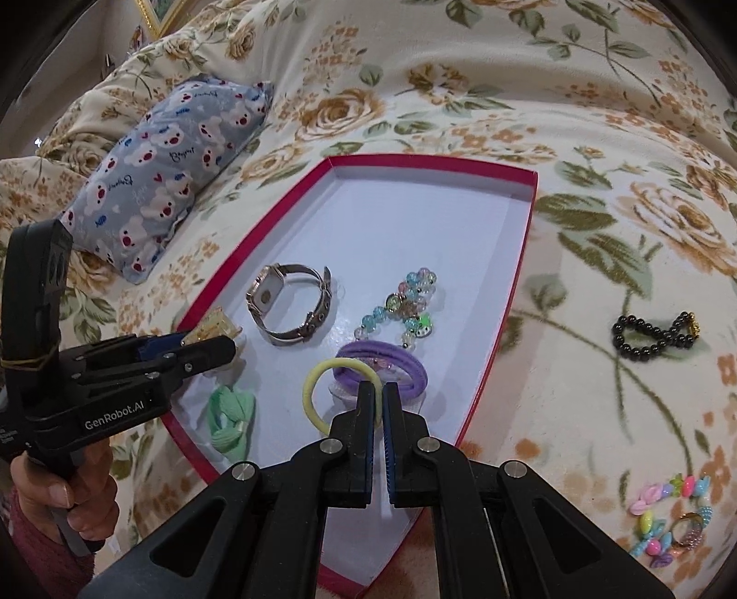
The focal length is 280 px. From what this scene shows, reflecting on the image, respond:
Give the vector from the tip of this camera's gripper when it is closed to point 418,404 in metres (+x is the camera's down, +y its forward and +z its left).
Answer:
(0.008, 0.009, -0.021)

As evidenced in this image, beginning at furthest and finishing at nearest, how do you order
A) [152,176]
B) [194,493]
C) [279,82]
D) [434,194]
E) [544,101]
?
[279,82] > [152,176] > [544,101] > [434,194] > [194,493]

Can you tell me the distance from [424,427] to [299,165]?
16.98 inches

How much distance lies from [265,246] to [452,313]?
0.579 feet

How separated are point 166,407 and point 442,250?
0.19 meters

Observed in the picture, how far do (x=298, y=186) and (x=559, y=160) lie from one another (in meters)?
0.28

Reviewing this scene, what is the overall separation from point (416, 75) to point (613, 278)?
0.43m

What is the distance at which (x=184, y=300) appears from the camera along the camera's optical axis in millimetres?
298

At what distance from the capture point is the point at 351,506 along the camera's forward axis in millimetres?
67

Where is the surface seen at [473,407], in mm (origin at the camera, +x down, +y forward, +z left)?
(38, 108, -41)

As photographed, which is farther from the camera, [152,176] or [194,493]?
[152,176]

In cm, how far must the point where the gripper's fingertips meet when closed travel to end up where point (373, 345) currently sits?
2.3

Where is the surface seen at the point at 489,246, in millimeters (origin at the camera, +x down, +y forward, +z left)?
(-48, 181, -80)

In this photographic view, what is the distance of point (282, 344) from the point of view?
184mm

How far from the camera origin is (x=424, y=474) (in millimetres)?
71

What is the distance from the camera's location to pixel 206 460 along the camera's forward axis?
0.14m

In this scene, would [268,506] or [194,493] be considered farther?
[194,493]

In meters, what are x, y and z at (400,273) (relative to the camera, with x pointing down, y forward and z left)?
(-0.028, 0.188, -0.018)

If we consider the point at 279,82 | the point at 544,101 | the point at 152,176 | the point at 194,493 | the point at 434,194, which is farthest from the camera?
the point at 279,82

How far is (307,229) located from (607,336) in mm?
252

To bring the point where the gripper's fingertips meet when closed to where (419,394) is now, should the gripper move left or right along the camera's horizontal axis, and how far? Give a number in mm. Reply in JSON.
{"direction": "right", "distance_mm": 20}

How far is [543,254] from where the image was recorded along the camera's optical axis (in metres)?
0.17

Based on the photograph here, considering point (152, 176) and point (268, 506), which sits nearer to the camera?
point (268, 506)

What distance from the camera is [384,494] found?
11.7cm

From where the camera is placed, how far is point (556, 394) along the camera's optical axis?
0.386 ft

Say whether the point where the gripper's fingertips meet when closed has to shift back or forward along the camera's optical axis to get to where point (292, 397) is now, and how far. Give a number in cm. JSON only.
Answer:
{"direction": "forward", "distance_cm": 3.1}

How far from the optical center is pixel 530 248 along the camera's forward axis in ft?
0.59
